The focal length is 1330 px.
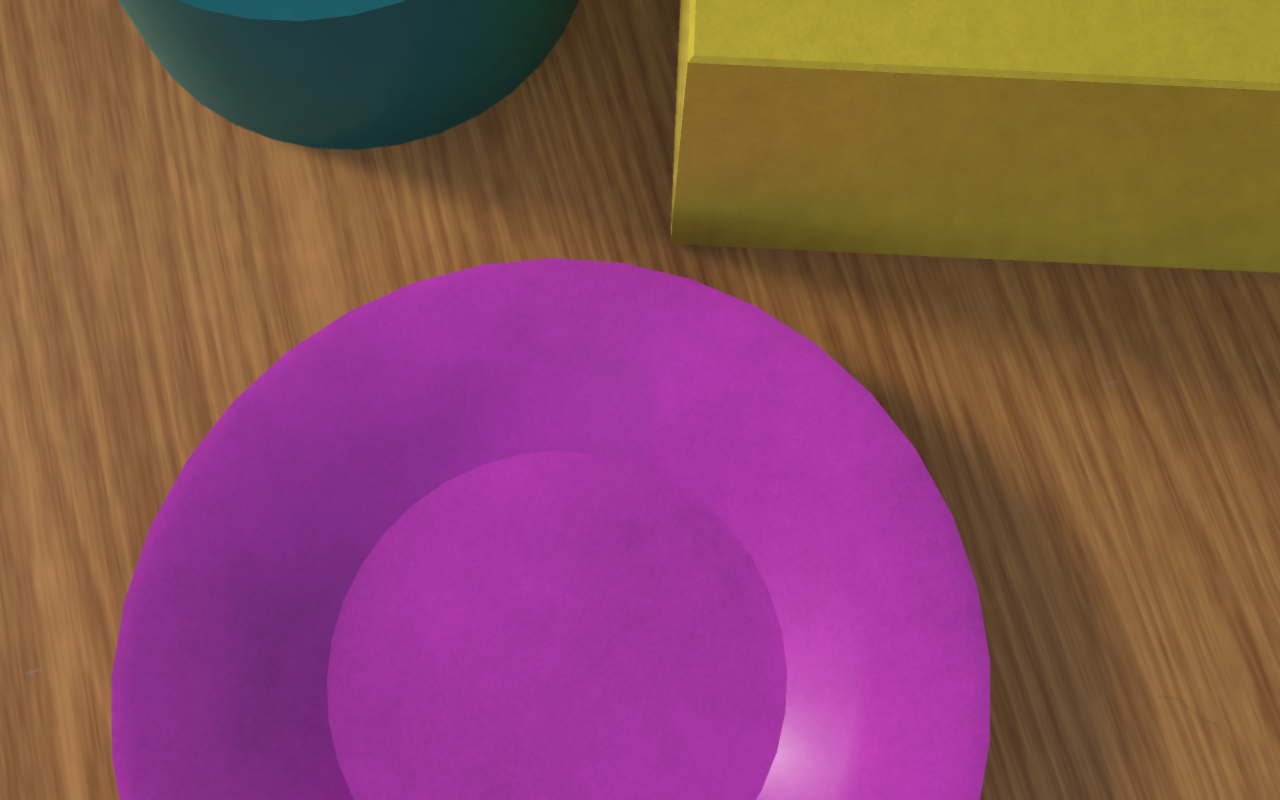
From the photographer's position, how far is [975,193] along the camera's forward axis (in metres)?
0.233

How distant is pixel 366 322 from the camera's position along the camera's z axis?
0.778 ft

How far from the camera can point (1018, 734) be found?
239 mm

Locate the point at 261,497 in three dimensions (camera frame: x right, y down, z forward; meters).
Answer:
(-0.066, 0.017, 0.234)

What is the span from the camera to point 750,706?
0.772 feet

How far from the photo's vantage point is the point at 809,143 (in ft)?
0.712

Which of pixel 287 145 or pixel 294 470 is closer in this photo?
pixel 294 470

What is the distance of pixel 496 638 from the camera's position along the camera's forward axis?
0.238m

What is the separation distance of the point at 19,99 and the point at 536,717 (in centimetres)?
16.2

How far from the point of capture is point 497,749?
23.3 cm

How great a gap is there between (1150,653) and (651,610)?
0.299ft

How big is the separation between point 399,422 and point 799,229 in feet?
0.271

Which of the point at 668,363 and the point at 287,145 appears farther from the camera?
the point at 287,145

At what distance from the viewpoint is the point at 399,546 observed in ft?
0.794

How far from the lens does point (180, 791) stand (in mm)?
218

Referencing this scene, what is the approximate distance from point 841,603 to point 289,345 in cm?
11.5

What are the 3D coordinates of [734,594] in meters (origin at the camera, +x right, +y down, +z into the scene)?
(0.017, 0.035, 0.240)

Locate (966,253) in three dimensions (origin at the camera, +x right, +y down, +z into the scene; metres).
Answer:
(0.063, -0.028, 0.259)

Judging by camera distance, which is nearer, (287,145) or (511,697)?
(511,697)

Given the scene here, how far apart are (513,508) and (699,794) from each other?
6.0cm

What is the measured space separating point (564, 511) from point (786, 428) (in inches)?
1.70
